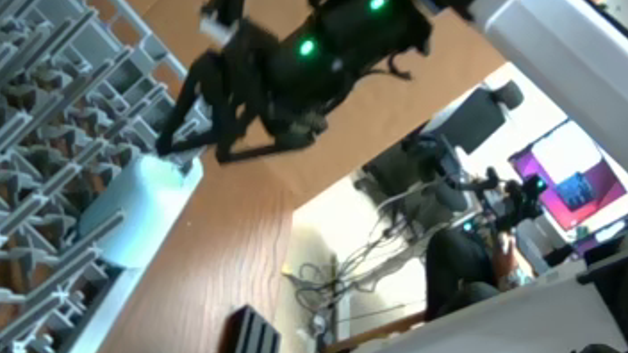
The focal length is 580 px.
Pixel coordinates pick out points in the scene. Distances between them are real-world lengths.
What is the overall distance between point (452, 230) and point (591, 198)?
96.2 cm

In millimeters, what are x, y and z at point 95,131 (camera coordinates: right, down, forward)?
(-241, -50, 630)

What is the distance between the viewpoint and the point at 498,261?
7.464 ft

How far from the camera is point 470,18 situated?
384 mm

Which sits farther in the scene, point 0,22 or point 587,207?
point 587,207

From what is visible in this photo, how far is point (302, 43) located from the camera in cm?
42.0

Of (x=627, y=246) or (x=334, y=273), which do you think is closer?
(x=627, y=246)

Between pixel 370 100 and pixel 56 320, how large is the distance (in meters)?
0.614

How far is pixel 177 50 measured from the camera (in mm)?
910

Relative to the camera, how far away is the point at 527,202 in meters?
2.580

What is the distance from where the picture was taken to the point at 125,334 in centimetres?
52.3

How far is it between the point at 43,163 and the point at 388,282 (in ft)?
9.632

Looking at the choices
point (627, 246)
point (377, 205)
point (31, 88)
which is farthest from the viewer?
point (377, 205)

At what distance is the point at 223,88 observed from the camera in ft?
1.367

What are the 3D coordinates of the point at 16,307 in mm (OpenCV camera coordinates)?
(-228, 101, 437)

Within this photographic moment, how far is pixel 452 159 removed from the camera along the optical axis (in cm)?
335.1

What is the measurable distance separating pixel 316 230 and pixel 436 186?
2.496 ft

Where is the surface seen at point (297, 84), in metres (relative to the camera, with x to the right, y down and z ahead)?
(-0.013, -0.067, 0.424)

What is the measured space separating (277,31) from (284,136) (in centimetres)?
47.8

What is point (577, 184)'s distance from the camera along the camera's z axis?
2802 mm

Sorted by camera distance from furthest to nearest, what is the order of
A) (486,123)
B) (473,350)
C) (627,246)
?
(486,123) → (473,350) → (627,246)

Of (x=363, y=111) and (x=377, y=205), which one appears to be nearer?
(x=363, y=111)

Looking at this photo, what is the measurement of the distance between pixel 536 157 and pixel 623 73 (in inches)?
103.41
